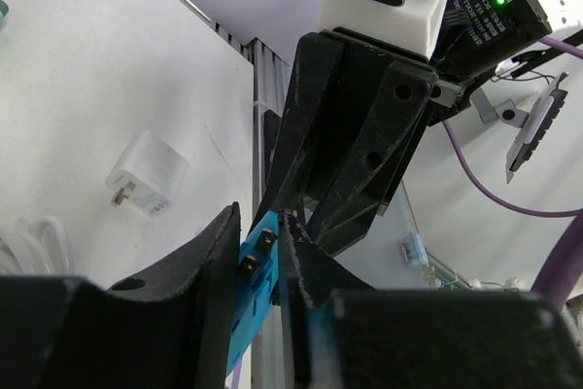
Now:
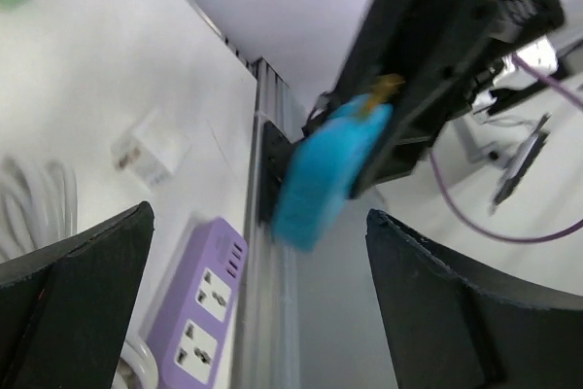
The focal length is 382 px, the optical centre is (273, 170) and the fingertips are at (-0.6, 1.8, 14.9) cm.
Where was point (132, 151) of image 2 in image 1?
[126, 185]
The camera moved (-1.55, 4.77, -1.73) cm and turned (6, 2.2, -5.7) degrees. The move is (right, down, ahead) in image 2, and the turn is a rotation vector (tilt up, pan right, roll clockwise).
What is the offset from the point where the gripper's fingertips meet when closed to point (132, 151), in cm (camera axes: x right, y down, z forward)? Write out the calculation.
Match in image 1: (126, 185)
Lens distortion: small
Corrected for the turn = (126, 185) rotated by (-6, -2.2, 5.7) degrees = (105, 210)
Shift in y = 210 - 151 = 59 px
Pixels from centre = 210 - 170 = 40 px
Depth = (focal length * move down - pixels from centre * move ahead) / shift = (382 * 4.77 - 40 * (-1.73)) / 59 = (1822.14 - (-69.2)) / 59 = 1891.34 / 59 = 32.1 cm
Right of the camera = (x - centre x) * depth / focal length = (132 - 273) * 32.1 / 382 = -11.8 cm
Down from the camera = (y - centre y) * depth / focal length = (151 - 170) * 32.1 / 382 = -1.6 cm
Offset = (right, down, depth) - fingertips = (-11.8, -1.6, 32.1) - (-0.6, 1.8, 14.9) = (-11.2, -3.4, 17.2) cm
Between the fingers? no
